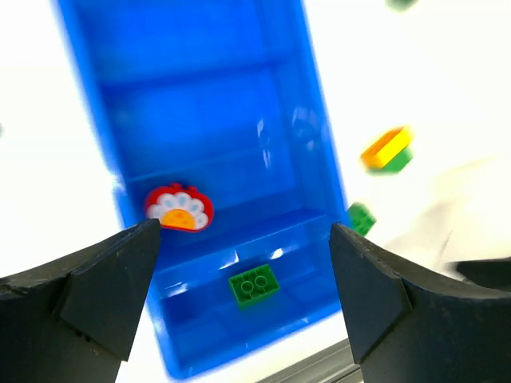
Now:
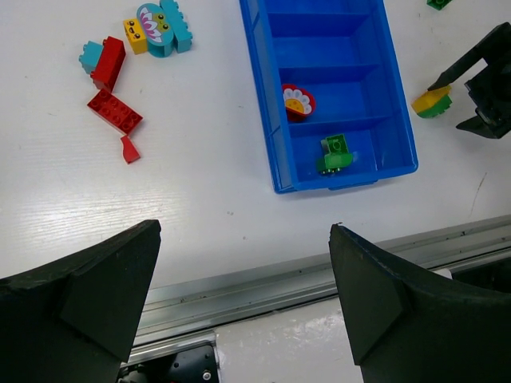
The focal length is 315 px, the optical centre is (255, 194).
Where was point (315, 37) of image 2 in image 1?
[216, 82]
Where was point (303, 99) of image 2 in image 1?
[192, 206]
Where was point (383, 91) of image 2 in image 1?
[317, 176]
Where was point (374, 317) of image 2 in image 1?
on the gripper
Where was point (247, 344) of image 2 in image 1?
out of view
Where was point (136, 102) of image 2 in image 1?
out of view
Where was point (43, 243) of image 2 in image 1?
out of view
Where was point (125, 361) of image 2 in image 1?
on the gripper
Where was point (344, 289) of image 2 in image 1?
on the gripper
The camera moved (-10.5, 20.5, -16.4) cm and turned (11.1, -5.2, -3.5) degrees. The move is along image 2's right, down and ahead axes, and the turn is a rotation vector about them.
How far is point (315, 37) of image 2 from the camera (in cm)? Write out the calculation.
Same point in image 1: (216, 82)
Lens distortion: small
With the camera's turn undone = (216, 82) rotated by (-11.1, 5.2, 3.5) degrees = (251, 146)
Disparity in y = 146 - 37 = 109 px
Pixels from centre = 146 - 194 = -48 px
Depth = (focal length · move down - pixels from centre · move ahead) / disparity = (315 · 20.5 - (-48) · (-16.4)) / 109 = (6457.5 - 787.2) / 109 = 5670.3 / 109 = 52.0 cm
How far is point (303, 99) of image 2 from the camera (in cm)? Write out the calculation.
Same point in image 1: (192, 206)
Lens distortion: small
With the camera's turn undone = (192, 206) rotated by (-11.1, 5.2, 3.5) degrees = (218, 265)
Disparity in y = 265 - 99 = 166 px
Pixels from centre = 265 - 194 = 71 px
Depth = (focal length · move down - pixels from centre · move ahead) / disparity = (315 · 20.5 - 71 · (-16.4)) / 166 = (6457.5 - (-1164.4)) / 166 = 7621.9 / 166 = 45.9 cm
